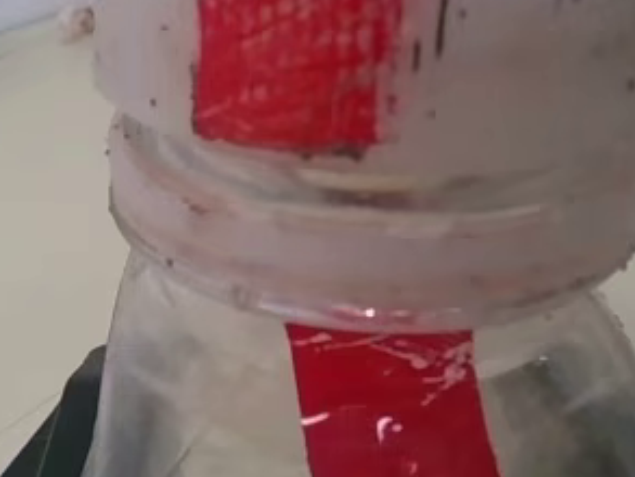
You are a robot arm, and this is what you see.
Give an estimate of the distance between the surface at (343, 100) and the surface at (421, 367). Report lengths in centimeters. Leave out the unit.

2.2

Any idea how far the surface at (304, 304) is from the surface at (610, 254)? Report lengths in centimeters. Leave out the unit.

2.4

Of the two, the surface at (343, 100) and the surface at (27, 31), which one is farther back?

surface at (27, 31)

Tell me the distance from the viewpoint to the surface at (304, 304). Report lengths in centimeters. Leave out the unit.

6.4

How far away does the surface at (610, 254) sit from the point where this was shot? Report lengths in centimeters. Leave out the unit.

6.7

